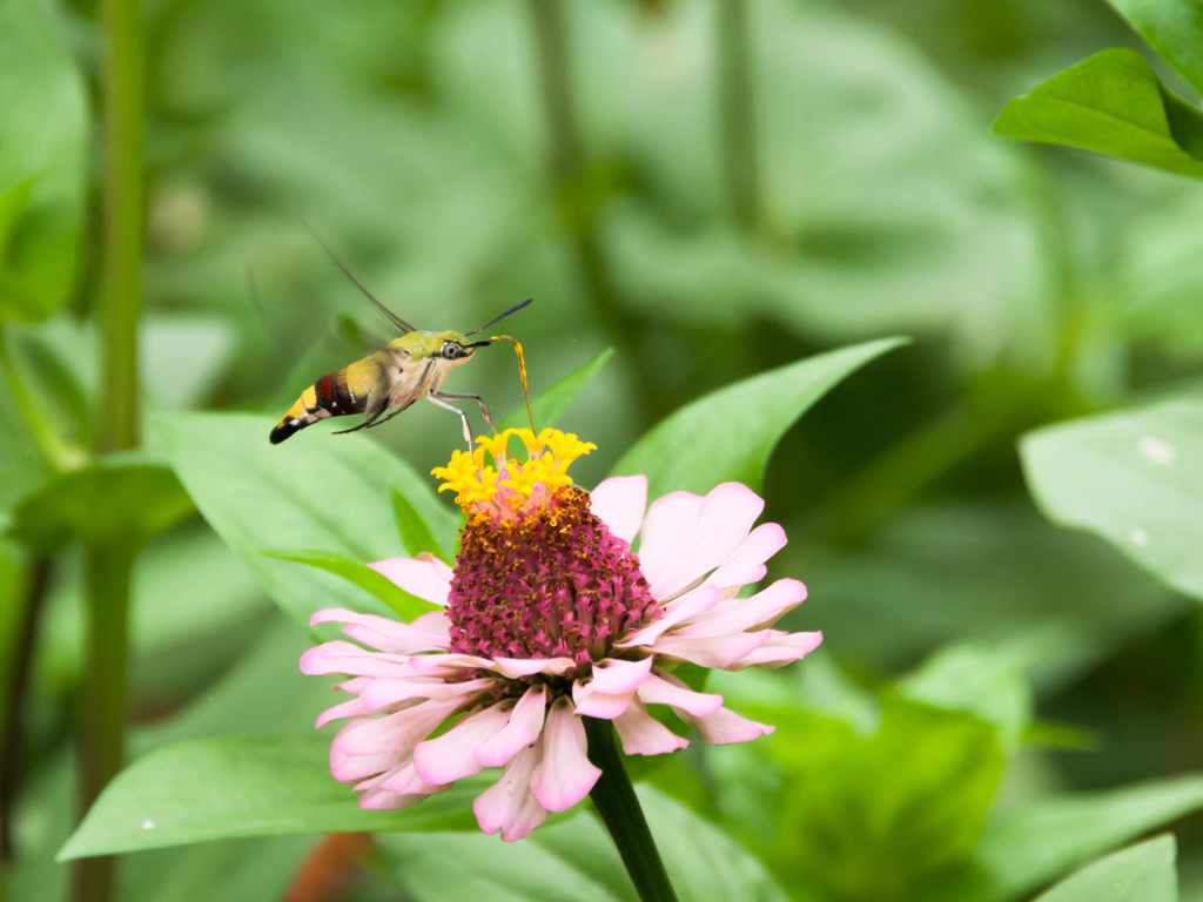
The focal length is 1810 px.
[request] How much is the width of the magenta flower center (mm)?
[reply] Approx. 26 millimetres
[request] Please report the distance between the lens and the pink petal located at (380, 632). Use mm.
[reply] Approx. 241 millimetres
